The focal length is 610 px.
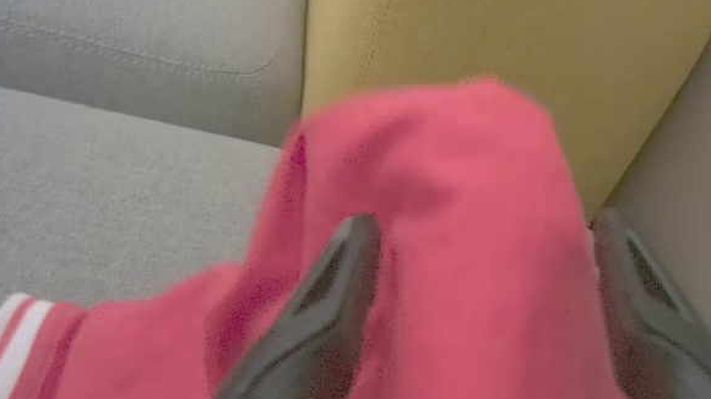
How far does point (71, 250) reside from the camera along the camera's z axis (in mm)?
291

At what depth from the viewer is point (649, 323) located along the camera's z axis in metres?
0.076

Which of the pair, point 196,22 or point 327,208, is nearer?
point 327,208

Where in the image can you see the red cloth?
(428, 328)

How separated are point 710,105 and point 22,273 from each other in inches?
20.33

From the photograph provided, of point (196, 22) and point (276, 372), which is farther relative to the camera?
point (196, 22)

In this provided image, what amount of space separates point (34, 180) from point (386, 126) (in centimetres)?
25.8

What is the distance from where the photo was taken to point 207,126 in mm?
562

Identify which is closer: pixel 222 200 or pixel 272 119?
pixel 222 200

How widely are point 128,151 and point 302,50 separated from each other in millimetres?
336

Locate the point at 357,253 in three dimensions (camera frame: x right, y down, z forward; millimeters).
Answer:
(1, 9, 100)

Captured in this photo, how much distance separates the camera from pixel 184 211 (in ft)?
1.099

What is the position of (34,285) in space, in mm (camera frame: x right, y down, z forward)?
(-126, 34, 271)

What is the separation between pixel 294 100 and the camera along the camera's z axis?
62.4 cm

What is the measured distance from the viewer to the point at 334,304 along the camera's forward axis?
9.1 centimetres

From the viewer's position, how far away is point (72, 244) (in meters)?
0.294

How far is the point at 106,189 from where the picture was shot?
33.3cm
